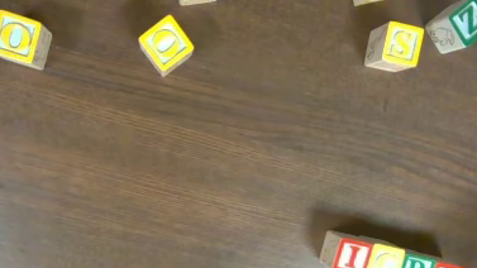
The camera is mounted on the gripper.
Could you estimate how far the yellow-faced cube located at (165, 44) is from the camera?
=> Relative to the camera, the yellow-faced cube located at (165, 44) sits at a depth of 30.2 cm.
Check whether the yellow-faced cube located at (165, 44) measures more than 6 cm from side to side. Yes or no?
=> No.
